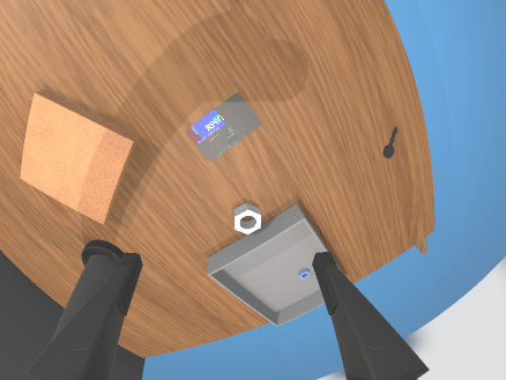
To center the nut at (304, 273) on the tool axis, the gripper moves 5.7 inches right and 9.9 inches down.
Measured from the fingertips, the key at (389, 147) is 13.6 inches away.
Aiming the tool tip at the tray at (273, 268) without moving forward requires 3.3 inches right and 9.6 inches down.
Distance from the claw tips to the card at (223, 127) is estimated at 8.7 inches.
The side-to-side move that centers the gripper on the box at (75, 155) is 8.1 inches left.
